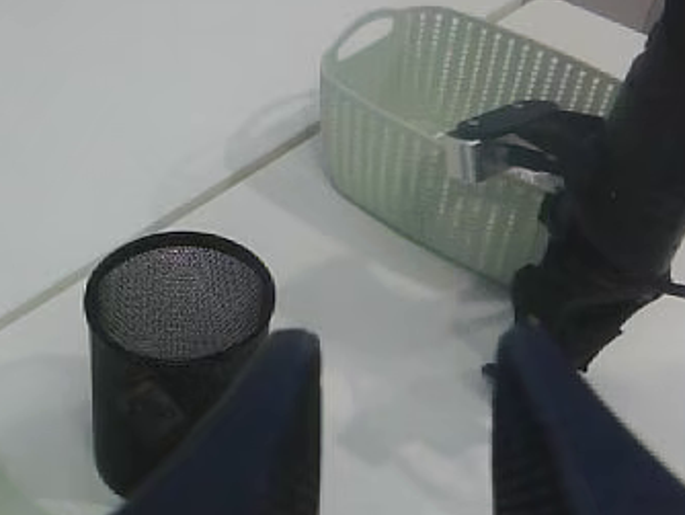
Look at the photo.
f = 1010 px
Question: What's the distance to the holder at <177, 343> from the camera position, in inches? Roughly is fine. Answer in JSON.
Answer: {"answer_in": 18}

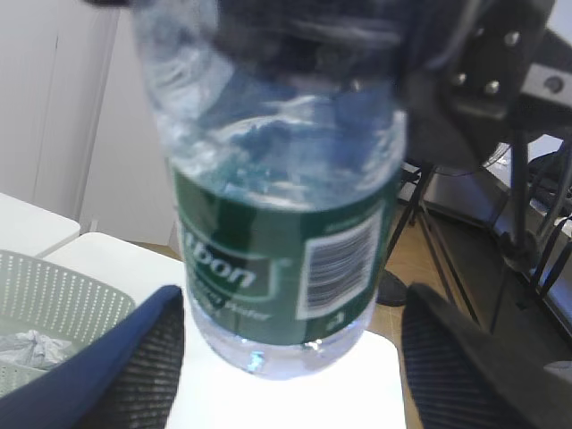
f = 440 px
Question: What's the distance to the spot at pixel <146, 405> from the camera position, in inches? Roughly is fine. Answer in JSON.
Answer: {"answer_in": 4}

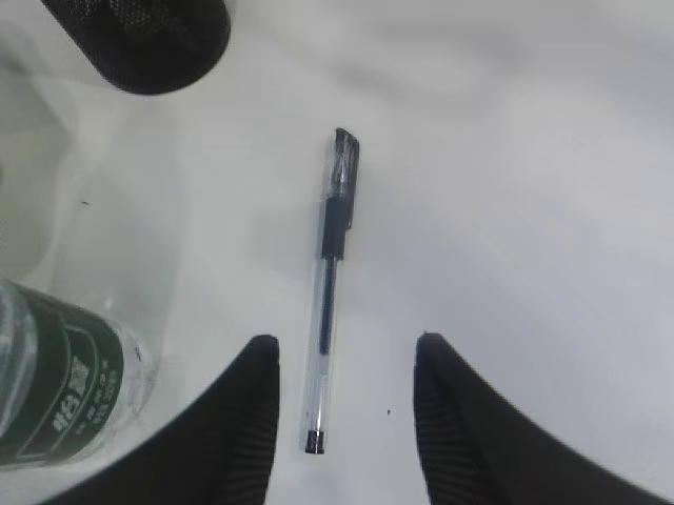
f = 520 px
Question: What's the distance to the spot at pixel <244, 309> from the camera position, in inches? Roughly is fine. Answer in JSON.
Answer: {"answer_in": 9}

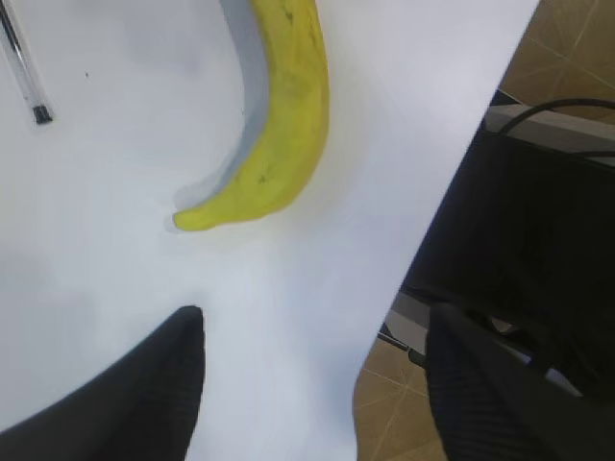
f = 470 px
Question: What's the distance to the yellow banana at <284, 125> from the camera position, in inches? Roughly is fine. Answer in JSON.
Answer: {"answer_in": 10}

